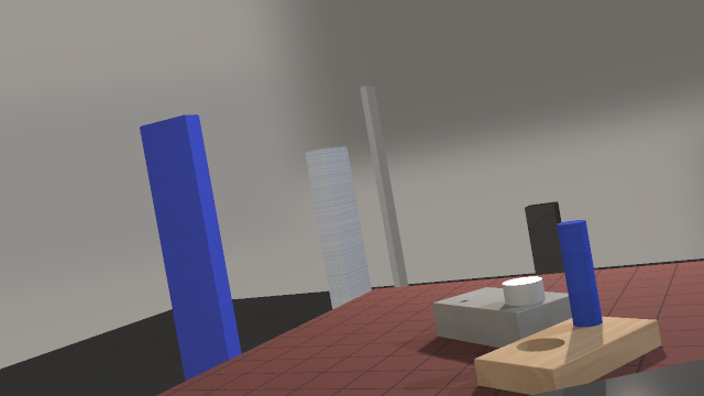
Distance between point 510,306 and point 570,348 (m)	0.081
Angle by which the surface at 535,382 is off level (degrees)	90
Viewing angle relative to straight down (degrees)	89
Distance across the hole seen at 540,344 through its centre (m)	0.026
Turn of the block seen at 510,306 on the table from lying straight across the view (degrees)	61
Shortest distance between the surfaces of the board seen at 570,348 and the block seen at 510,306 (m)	0.012
